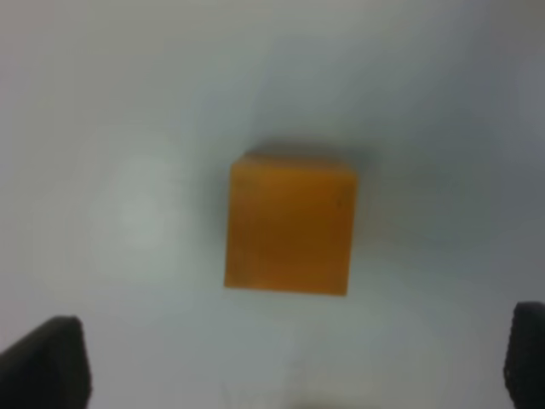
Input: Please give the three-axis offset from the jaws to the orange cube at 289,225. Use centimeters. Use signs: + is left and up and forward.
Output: (-0.4, 0.4, 5.1)
